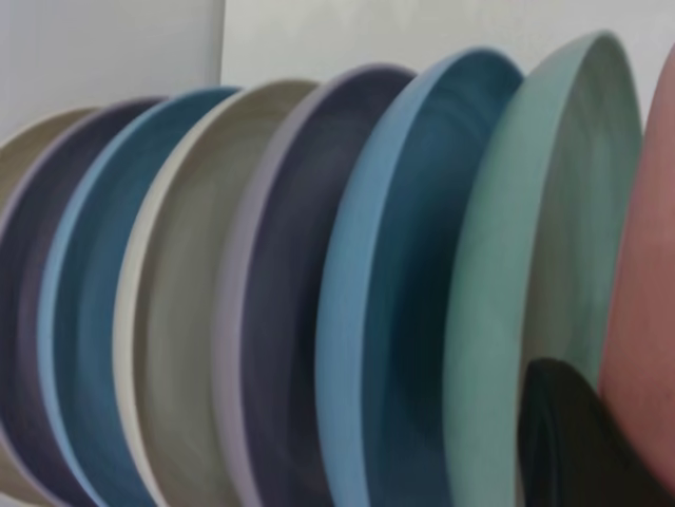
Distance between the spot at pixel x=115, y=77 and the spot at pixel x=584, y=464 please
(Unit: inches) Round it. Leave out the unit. 15
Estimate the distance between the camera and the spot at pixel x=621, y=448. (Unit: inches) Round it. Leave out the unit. 4
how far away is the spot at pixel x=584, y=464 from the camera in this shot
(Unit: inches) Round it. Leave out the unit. 4
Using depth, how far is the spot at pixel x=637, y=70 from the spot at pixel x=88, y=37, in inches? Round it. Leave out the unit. 12
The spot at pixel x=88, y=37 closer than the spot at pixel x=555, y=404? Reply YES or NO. NO
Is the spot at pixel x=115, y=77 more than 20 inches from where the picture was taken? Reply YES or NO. NO
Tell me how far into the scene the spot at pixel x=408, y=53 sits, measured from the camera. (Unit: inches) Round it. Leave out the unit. 15
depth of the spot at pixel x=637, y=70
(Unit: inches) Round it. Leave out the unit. 13
